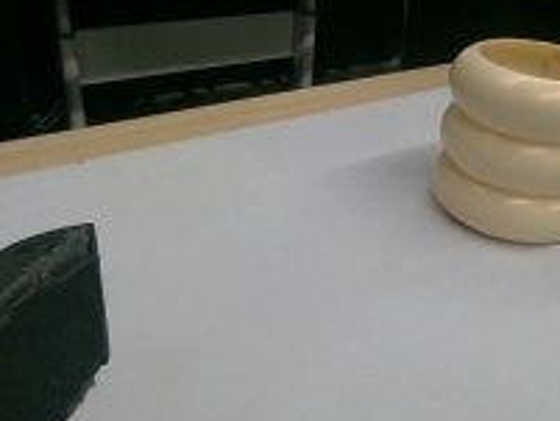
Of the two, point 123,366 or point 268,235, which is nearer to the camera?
point 123,366

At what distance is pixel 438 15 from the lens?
5.308 ft

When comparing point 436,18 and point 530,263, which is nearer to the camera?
point 530,263

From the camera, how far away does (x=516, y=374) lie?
0.856 ft

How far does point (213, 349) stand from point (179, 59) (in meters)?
1.628

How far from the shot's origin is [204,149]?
438 mm

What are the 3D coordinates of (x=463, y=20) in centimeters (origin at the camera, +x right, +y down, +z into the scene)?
(50.0, -51.4, 159.1)

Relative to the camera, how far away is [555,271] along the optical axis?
12.85 inches

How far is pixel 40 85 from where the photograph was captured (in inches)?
67.32

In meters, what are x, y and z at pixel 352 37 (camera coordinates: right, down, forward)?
(0.304, -0.712, 2.471)

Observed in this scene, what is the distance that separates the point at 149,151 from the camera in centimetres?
42.9

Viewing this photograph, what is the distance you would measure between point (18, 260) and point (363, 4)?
8.221 ft

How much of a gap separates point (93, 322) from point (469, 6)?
167.1 centimetres

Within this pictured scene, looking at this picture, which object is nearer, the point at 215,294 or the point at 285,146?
the point at 215,294

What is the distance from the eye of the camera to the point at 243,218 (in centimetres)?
36.3

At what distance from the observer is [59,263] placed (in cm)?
7.8

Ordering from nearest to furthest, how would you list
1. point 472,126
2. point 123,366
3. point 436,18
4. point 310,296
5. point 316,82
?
1. point 123,366
2. point 310,296
3. point 472,126
4. point 436,18
5. point 316,82

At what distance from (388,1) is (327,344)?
2.419 meters

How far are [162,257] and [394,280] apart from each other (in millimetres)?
123

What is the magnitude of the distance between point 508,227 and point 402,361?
0.117 m

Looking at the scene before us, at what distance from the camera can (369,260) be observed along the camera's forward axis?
33.0 cm

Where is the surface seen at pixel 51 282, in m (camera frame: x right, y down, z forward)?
(-0.027, 0.009, 0.076)

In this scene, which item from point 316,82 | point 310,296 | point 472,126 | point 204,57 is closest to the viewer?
point 310,296
